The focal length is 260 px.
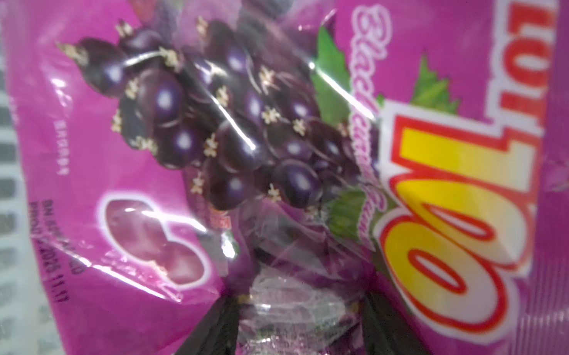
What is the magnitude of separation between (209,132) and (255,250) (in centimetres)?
3.7

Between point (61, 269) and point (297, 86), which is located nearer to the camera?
point (297, 86)

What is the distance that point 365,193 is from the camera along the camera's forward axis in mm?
69

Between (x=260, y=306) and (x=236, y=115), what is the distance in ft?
0.192

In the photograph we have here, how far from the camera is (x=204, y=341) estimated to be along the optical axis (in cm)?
7.3

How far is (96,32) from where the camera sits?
0.068m

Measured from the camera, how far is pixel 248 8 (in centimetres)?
6.3

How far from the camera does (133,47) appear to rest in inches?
2.65

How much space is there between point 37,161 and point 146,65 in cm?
4.6

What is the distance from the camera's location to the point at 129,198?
83mm

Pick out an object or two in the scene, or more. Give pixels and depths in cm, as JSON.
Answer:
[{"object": "purple candy bag", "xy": [135, 144], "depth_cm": 7.5}]

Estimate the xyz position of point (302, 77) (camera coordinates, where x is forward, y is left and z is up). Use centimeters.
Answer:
(6.3, -0.5, 2.3)

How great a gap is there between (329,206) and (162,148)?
0.050 metres

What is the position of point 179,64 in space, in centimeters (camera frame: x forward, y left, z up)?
(6.7, 2.6, 2.7)

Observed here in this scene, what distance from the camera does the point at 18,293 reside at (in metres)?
0.091

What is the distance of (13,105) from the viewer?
0.077m

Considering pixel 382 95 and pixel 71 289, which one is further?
pixel 71 289
